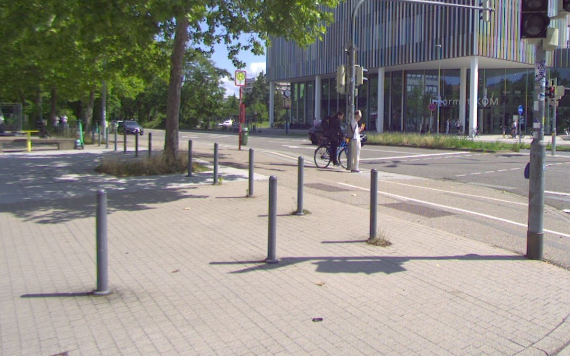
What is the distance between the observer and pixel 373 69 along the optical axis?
207ft

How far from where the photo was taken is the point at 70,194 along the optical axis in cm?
919

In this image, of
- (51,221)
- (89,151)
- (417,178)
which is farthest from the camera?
(89,151)

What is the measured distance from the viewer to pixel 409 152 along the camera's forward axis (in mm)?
22725

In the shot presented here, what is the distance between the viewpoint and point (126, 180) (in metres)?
10.7

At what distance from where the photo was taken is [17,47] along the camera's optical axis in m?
14.3

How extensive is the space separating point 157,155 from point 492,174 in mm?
9512

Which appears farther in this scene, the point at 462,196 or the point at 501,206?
the point at 462,196

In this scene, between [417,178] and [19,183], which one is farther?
[417,178]

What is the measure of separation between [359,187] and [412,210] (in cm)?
260

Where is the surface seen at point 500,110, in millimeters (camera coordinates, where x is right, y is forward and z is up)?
(26427, 55260, 7805)

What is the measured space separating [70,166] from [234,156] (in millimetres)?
5051

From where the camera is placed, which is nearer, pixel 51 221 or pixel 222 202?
pixel 51 221

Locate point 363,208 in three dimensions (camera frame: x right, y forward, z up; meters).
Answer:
(1.23, 7.41, -0.46)

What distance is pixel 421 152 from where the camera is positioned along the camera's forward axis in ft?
73.7

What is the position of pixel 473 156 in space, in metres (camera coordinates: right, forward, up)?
(8.02, 19.51, 0.83)

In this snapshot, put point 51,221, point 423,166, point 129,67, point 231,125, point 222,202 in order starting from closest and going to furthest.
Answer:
point 51,221 → point 222,202 → point 129,67 → point 423,166 → point 231,125

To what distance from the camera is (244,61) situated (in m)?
18.1

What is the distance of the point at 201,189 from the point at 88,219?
2.56m

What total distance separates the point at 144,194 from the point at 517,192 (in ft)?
25.6

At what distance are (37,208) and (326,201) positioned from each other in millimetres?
4377

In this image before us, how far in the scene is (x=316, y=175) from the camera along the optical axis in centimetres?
1218

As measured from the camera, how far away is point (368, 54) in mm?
59191
